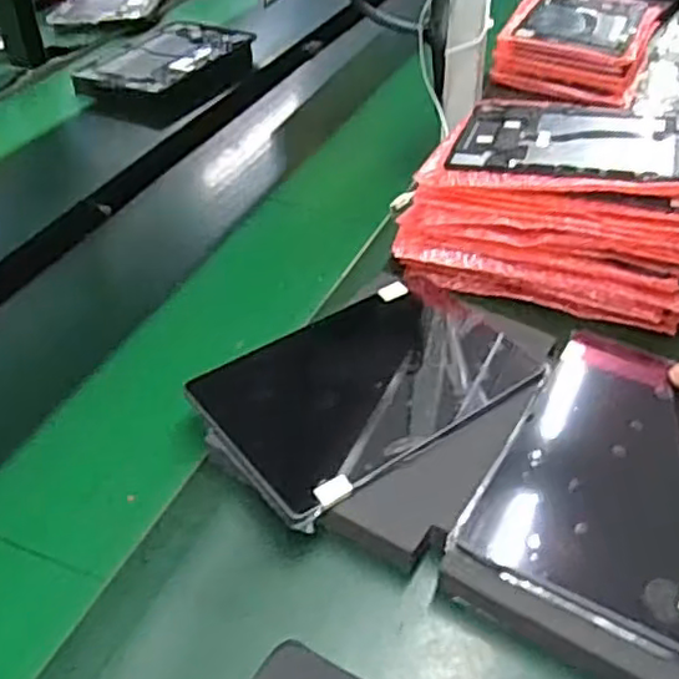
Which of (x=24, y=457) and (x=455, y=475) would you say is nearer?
(x=455, y=475)

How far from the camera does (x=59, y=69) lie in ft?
3.925

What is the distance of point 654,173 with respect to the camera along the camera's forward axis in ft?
2.229

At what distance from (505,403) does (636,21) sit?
2.577 feet

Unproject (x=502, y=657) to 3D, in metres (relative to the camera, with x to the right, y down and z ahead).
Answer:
(0.108, 0.210, 0.513)

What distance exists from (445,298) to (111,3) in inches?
38.73

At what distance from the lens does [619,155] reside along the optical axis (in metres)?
0.722

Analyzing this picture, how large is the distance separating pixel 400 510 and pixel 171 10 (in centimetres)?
110.5

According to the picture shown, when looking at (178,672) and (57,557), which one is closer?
(178,672)

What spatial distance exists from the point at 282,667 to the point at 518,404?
27.1cm

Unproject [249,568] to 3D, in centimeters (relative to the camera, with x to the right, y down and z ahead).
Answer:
(-6.2, 16.0, 55.1)

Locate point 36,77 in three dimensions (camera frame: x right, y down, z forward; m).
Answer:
(-0.440, -0.380, 1.188)

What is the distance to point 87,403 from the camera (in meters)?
0.689

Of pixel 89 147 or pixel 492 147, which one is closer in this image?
pixel 492 147

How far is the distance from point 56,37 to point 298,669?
1143 millimetres

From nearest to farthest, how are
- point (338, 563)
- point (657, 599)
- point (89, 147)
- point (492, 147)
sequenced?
1. point (657, 599)
2. point (338, 563)
3. point (492, 147)
4. point (89, 147)

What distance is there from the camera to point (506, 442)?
0.595 m

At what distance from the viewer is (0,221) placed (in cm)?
121.5

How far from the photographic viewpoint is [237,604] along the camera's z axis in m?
0.534

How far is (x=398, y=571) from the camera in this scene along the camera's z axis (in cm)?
55.2

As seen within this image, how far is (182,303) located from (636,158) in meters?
0.441

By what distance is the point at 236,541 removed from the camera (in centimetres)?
56.4

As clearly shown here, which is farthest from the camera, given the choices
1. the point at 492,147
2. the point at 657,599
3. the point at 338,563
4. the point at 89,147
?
the point at 89,147
